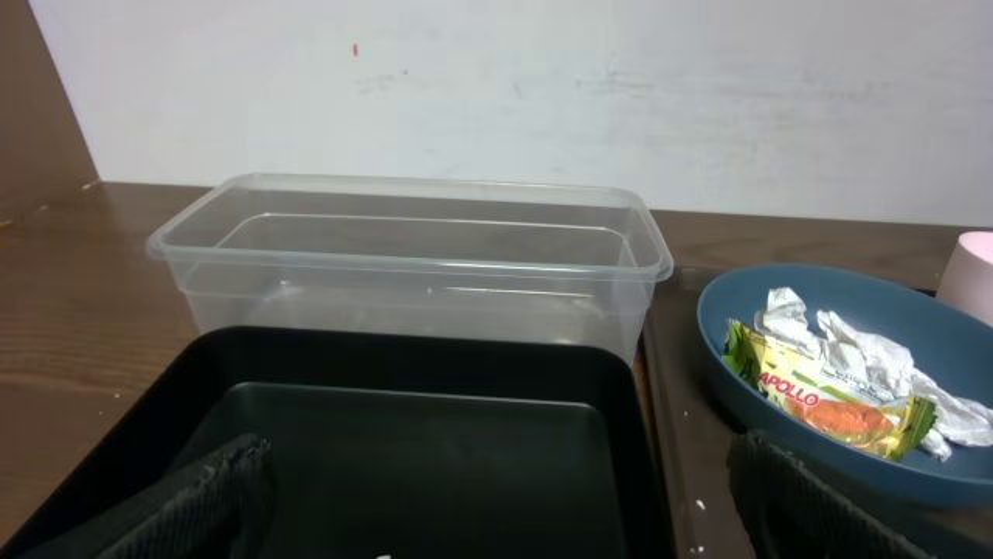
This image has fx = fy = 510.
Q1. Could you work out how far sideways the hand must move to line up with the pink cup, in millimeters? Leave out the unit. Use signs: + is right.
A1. +325

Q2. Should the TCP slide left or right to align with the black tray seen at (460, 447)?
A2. left

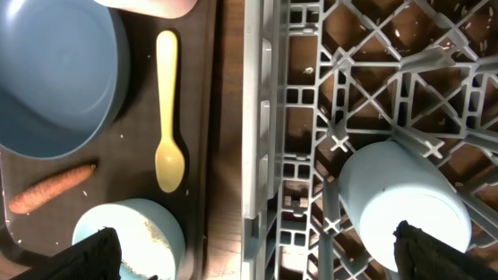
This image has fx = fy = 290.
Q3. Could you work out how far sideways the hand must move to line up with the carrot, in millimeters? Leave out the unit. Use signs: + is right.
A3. -226

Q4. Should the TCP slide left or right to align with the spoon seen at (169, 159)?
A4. left

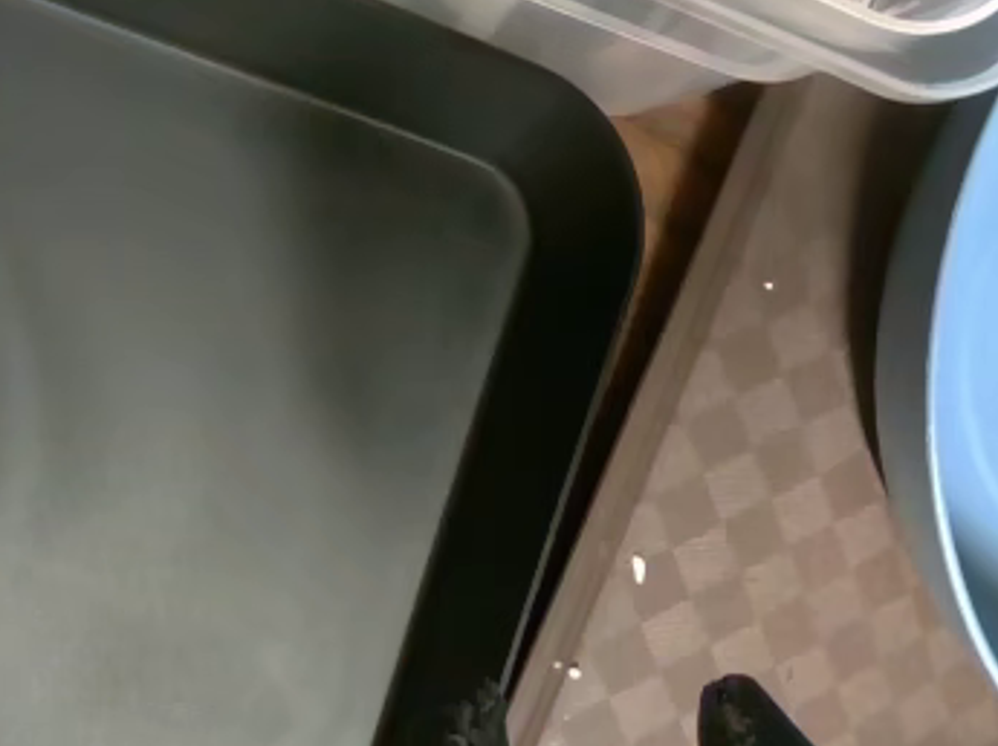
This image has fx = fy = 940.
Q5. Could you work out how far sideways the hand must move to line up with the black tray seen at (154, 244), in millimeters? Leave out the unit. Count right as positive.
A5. -78

